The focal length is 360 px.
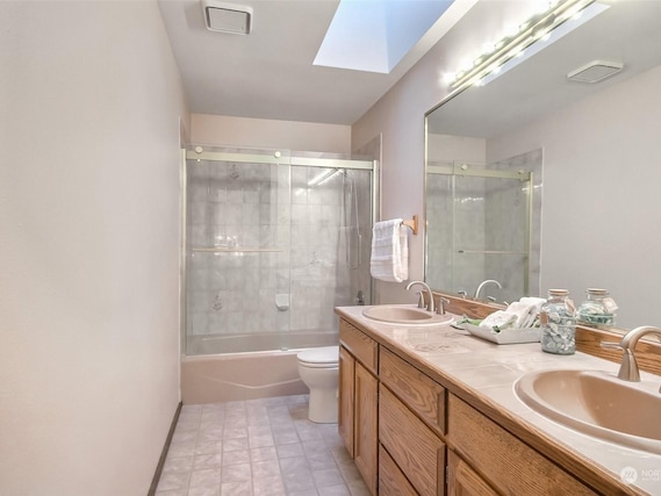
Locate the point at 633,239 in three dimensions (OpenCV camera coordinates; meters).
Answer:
(0.94, -0.03, 1.11)

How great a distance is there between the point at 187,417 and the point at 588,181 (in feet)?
8.87

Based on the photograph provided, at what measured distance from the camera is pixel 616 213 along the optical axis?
45.9 inches

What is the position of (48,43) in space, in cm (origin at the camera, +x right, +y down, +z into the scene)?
(-60, -44, 78)

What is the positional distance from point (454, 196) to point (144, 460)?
6.58 feet

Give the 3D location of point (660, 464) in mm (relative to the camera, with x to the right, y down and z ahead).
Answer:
(530, 347, 578)

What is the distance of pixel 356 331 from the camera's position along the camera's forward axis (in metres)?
1.84

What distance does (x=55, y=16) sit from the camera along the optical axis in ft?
2.66

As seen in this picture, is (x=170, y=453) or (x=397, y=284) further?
(x=397, y=284)

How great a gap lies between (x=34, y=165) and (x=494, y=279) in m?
1.73

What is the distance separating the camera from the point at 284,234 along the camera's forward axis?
134 inches

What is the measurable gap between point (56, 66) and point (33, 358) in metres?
0.62

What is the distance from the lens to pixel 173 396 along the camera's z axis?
245 cm

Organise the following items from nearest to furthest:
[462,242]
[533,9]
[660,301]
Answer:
[660,301]
[533,9]
[462,242]

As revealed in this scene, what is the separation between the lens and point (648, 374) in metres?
0.98

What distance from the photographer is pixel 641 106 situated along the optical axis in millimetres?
1085

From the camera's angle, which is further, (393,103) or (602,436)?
(393,103)

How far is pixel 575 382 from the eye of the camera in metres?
0.97

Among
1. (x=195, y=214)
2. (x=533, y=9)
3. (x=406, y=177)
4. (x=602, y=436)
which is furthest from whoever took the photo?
(x=195, y=214)

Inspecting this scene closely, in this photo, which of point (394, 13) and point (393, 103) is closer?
point (394, 13)

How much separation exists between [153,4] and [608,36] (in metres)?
1.88

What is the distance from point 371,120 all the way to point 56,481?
3075mm

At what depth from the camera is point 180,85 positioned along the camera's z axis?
8.70ft
